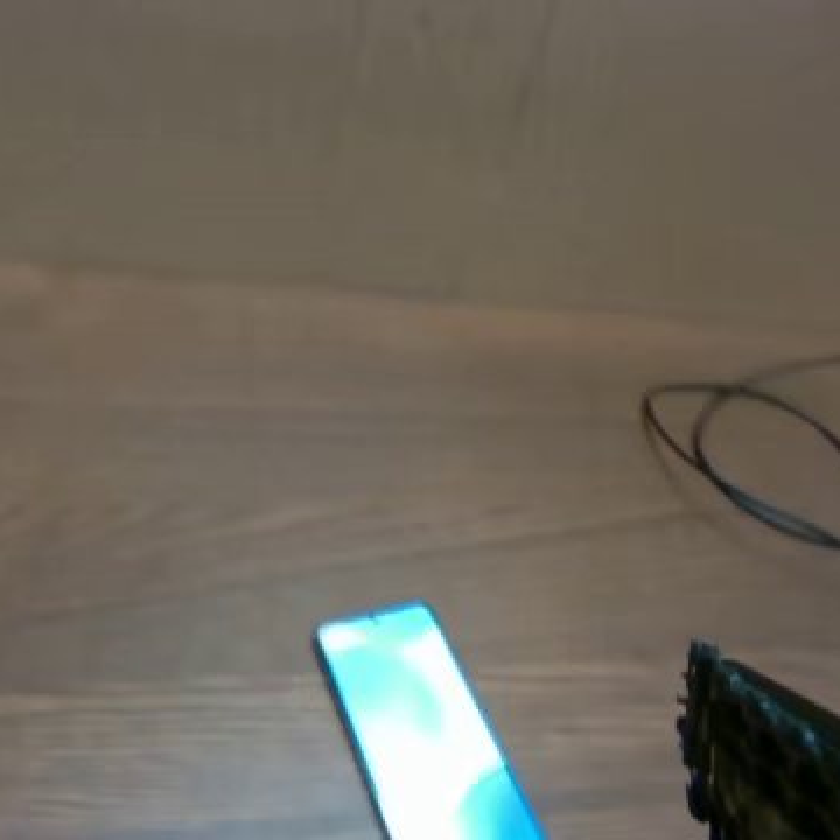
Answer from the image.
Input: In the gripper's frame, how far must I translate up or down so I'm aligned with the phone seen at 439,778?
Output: Down 262 mm
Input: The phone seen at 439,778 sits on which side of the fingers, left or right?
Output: Right
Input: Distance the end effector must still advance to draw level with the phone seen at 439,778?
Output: 197 mm
